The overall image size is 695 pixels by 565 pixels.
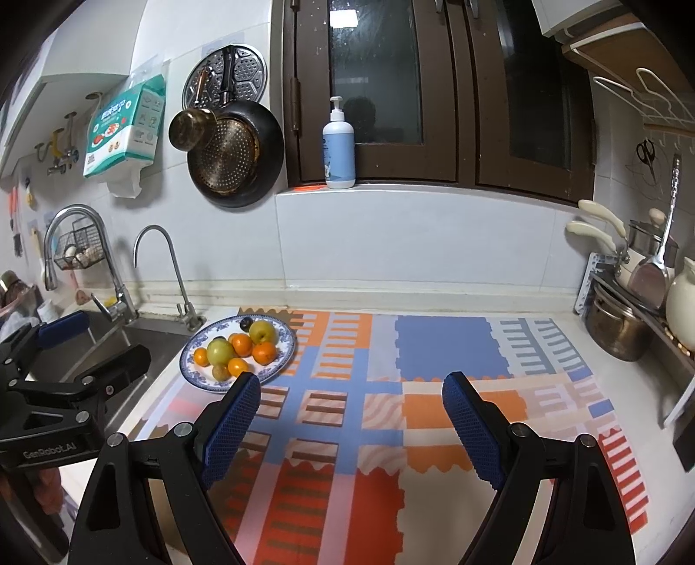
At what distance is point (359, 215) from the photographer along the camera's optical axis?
488mm

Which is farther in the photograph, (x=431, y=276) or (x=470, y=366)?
(x=431, y=276)

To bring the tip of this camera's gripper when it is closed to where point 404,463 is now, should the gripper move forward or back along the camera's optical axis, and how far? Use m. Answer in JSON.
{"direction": "forward", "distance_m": 0.129}

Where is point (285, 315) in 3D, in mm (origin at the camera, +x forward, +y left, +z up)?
(546, 137, -33)

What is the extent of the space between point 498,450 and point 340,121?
0.519 meters

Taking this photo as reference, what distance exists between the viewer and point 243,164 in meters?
0.417

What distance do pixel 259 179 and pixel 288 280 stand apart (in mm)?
227

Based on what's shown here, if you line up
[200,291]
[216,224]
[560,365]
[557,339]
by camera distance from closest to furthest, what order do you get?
[560,365] < [557,339] < [216,224] < [200,291]

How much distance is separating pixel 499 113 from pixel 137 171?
2.636 feet

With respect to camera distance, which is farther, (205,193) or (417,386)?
(205,193)

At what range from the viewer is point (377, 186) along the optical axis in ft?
1.605

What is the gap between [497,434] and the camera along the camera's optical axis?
2.71 inches

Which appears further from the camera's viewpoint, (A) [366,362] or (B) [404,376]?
(A) [366,362]

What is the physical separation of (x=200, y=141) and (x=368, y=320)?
482 mm

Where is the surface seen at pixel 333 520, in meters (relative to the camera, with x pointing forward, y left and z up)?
(0.200, 0.018, -0.221)

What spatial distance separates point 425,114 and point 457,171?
14.0cm

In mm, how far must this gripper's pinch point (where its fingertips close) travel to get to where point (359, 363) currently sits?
296

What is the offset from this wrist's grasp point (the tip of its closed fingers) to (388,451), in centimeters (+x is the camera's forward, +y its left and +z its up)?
(14.6, -4.1, -14.1)

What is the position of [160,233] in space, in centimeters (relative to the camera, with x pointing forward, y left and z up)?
(54.5, 49.2, 16.8)

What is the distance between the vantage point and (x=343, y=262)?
1.766 feet

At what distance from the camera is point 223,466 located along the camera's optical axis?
70mm

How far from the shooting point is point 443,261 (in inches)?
20.17

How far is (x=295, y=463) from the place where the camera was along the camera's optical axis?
10.31 inches

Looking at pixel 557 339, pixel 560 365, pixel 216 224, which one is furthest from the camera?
pixel 216 224

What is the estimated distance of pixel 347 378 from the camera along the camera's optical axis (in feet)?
1.276

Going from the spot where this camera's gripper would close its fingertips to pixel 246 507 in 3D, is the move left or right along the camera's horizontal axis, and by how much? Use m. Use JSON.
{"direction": "left", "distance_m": 0.113}

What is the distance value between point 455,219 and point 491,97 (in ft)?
0.986
